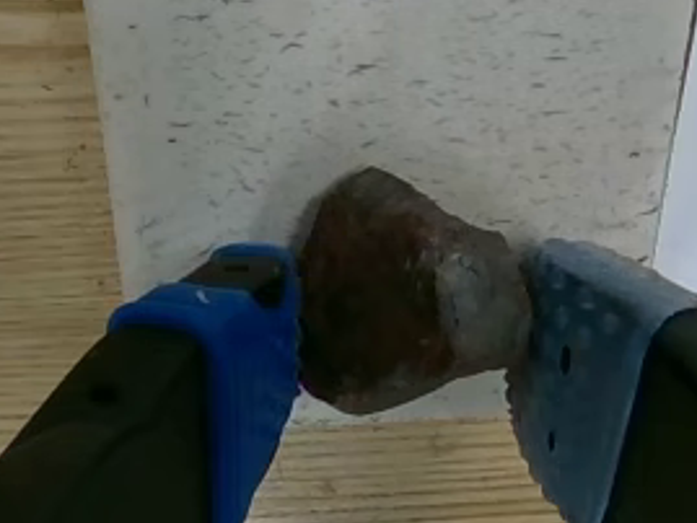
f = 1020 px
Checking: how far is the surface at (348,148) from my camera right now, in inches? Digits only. 4.1
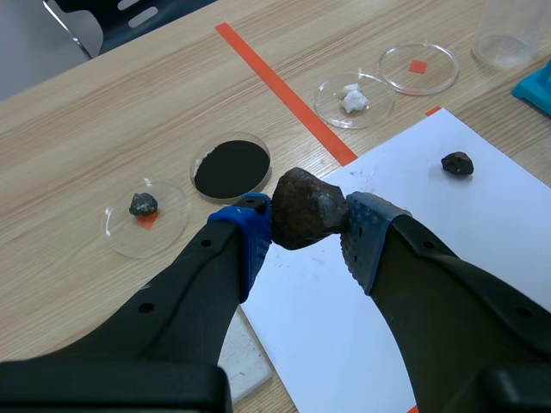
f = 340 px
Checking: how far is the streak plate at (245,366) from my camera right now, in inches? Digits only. 9.9
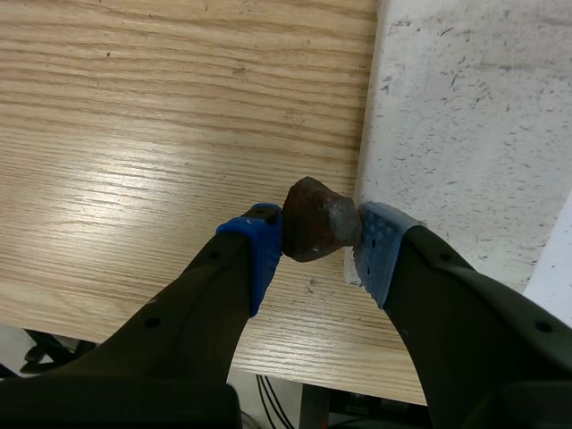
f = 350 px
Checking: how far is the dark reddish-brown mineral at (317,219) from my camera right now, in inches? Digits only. 4.8
